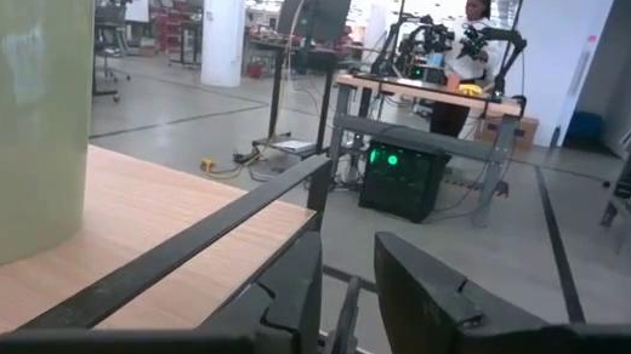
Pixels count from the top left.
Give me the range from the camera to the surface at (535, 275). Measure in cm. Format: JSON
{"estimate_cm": 233.1}

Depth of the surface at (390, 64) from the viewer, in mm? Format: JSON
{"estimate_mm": 3216}

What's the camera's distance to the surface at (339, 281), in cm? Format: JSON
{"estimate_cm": 196.7}

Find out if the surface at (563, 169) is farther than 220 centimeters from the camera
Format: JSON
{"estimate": true}

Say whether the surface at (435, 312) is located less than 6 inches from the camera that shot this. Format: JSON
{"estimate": true}

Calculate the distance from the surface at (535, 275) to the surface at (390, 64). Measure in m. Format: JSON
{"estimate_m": 1.875}

